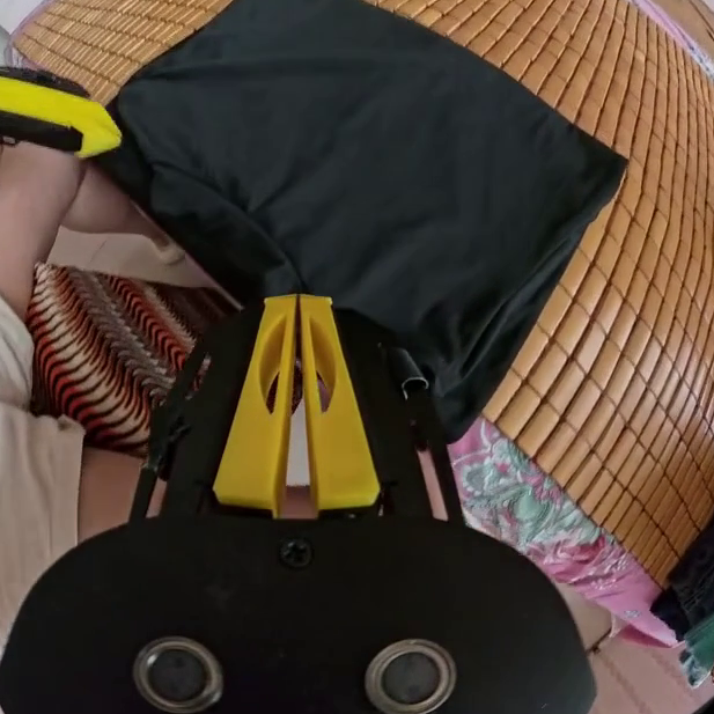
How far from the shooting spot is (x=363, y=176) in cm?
22.3

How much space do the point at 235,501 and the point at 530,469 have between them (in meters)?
0.26

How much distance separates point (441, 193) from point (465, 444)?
19.1 cm

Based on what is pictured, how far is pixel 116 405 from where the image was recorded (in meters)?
0.24

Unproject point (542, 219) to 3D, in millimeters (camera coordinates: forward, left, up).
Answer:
(225, -153, 101)

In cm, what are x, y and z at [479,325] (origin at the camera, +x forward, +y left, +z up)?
(22.0, -8.6, 1.9)

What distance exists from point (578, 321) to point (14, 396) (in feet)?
1.63

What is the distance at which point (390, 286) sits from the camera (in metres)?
0.23

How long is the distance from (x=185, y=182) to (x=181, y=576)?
28.5 centimetres

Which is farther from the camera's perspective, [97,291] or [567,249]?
[97,291]

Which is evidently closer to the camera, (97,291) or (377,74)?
(377,74)

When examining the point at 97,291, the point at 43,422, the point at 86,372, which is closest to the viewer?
the point at 43,422

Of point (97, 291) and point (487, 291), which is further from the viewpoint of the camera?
point (97, 291)

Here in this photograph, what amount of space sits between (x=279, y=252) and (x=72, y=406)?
0.24 metres

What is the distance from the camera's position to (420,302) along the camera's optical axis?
8.88 inches

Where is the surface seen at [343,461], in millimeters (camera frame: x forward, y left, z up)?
(70, 2, -23)

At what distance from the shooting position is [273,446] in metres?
0.07

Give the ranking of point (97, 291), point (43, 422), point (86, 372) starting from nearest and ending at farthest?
point (43, 422) < point (86, 372) < point (97, 291)

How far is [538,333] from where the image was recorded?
0.24 metres

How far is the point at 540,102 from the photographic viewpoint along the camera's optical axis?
224mm

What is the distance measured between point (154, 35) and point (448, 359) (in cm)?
50.7

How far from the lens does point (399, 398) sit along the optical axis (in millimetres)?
85

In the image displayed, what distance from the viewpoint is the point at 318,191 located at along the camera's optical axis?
0.730 ft
